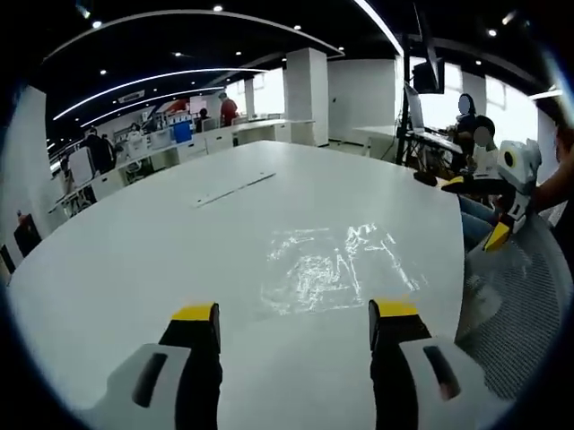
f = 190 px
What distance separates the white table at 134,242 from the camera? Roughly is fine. Roughly 0.33 m from the viewpoint.
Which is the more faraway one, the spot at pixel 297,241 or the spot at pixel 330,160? the spot at pixel 330,160
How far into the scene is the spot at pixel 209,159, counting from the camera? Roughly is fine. 0.89 m.
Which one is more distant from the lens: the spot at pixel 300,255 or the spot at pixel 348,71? That's the spot at pixel 348,71.
